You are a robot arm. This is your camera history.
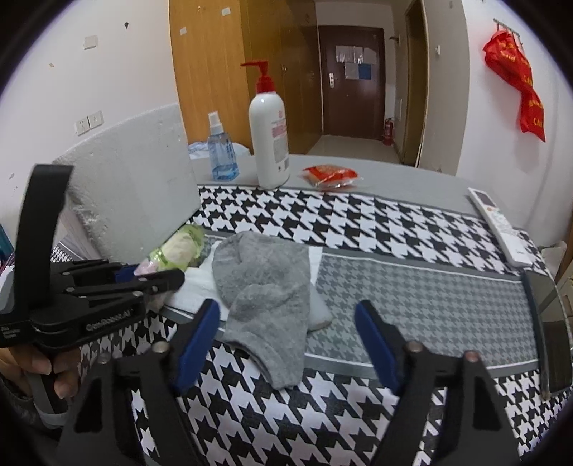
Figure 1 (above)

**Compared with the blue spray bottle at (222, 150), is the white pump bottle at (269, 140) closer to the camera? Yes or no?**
yes

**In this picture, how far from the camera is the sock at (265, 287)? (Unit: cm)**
14.8

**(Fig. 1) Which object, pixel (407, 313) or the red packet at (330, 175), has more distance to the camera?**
red packet at (330, 175)

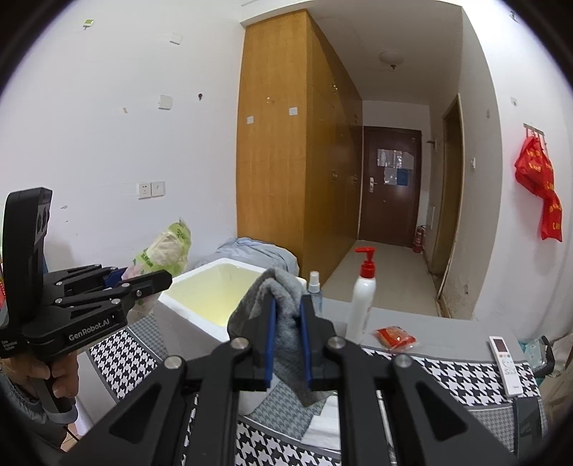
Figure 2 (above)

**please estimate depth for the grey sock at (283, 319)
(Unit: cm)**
11.3

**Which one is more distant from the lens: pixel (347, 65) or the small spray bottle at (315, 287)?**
pixel (347, 65)

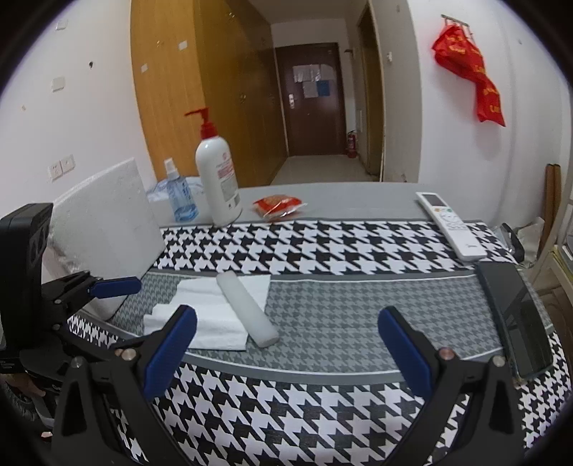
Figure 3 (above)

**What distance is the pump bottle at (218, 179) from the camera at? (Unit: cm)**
31.7

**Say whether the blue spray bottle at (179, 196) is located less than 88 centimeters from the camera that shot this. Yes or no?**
yes

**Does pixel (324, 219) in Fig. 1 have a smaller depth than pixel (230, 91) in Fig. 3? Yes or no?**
yes

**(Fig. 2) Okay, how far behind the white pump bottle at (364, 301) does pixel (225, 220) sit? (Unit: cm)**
127.0

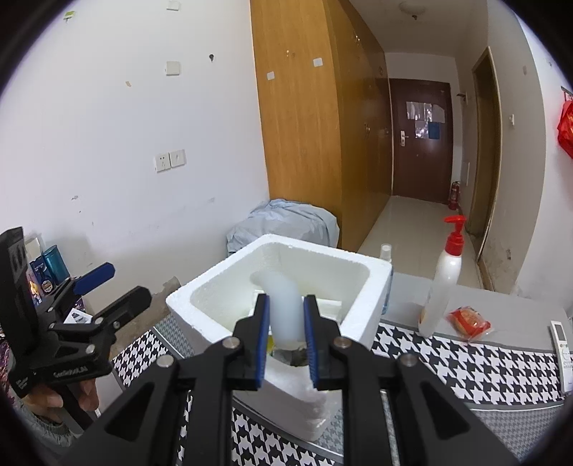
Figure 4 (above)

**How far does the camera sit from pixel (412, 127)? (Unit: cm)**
271.0

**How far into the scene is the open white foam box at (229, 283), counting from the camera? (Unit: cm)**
24.8

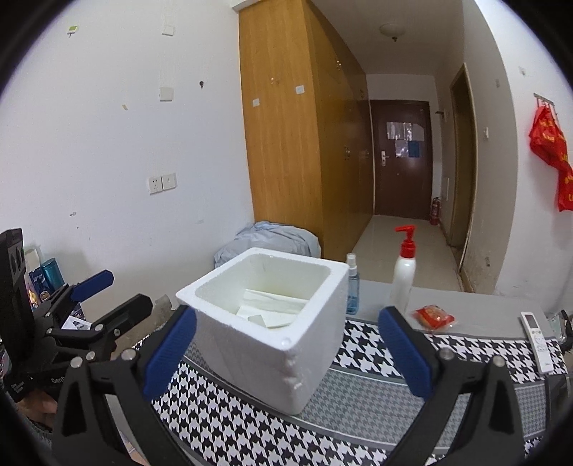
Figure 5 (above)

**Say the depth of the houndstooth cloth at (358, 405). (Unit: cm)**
23.6

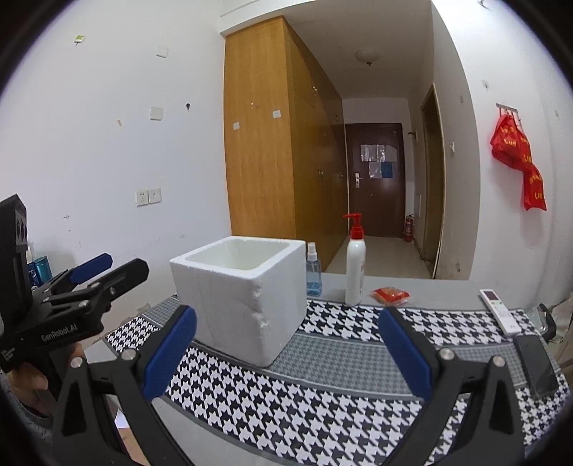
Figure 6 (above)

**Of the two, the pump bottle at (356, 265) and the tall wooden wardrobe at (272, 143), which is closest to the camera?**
pump bottle

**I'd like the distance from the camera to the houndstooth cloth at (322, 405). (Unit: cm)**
22.6

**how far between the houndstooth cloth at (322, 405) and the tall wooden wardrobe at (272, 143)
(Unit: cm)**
156.9

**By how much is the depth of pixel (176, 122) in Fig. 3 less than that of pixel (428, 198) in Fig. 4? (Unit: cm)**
187.6

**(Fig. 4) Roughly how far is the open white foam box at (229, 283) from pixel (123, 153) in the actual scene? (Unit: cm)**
94.4

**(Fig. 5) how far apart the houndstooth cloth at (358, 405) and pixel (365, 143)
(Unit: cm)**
313.3

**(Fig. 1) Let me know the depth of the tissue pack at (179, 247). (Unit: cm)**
18.5

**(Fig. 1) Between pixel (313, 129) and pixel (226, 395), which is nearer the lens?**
pixel (226, 395)

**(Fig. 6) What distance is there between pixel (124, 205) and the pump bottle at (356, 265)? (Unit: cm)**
115.7

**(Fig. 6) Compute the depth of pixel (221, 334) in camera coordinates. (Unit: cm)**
31.5

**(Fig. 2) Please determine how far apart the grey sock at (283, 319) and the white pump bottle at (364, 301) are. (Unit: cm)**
28.8

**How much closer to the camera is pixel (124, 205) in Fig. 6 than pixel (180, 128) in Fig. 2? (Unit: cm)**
16.5

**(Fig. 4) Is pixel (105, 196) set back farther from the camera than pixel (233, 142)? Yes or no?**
no

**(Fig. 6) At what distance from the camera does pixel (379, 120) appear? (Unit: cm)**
316.2

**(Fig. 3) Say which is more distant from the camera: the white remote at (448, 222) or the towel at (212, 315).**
white remote

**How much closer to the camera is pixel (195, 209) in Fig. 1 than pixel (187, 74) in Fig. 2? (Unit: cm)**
69.3

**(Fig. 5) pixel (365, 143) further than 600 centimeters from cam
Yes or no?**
no

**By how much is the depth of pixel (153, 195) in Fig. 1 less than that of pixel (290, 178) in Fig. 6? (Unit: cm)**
128.2

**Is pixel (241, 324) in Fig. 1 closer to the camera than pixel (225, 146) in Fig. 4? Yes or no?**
yes

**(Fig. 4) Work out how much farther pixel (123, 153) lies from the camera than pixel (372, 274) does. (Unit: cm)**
51.9

